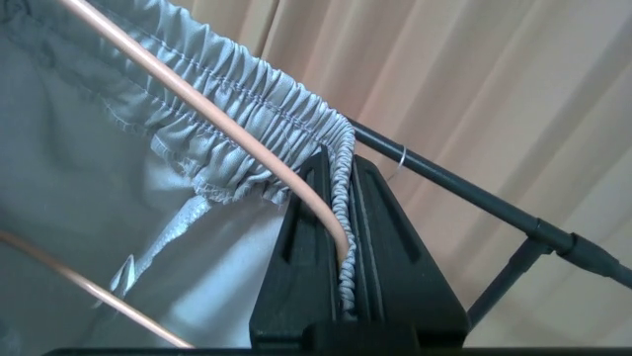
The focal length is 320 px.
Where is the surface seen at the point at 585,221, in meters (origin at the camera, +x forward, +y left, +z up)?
(0.618, -0.526, -0.084)

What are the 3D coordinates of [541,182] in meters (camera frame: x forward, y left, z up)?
(0.609, -0.434, -0.009)

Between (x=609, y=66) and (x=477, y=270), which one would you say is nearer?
(x=609, y=66)

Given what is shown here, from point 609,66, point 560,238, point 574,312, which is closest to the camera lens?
point 560,238

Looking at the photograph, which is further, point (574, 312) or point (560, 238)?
point (574, 312)

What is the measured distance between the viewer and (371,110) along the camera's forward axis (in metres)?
0.658

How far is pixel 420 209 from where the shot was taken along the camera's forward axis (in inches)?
27.93

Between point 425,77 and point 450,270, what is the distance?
1.436 ft

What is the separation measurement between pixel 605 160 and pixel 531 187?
0.405ft

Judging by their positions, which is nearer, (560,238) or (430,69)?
(560,238)

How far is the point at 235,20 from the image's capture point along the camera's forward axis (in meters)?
0.692

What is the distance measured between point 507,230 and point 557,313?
240 millimetres

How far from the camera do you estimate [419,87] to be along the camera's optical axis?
24.14 inches

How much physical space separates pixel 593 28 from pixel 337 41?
41.9 cm

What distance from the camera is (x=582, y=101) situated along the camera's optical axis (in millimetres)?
546

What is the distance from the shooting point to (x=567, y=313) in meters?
0.702

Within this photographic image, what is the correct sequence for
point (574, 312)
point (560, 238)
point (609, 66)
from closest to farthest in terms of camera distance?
point (560, 238)
point (609, 66)
point (574, 312)

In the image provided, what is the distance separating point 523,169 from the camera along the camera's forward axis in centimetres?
60.8

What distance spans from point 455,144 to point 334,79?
0.275 metres

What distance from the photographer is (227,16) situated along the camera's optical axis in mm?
690

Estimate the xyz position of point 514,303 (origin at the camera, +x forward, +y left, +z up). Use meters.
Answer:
(0.723, -0.455, -0.285)

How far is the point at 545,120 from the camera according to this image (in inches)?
22.41

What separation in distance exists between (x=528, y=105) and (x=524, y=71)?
6.0cm
